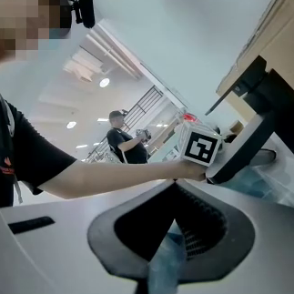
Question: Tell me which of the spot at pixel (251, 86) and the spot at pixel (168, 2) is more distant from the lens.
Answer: the spot at pixel (168, 2)

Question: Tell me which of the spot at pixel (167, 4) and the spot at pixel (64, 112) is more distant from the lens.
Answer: the spot at pixel (64, 112)

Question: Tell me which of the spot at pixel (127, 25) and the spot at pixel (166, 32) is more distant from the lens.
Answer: the spot at pixel (127, 25)

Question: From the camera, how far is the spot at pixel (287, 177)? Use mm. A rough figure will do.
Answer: 151 mm

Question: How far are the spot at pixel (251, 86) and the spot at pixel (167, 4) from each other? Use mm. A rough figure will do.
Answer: 429 mm

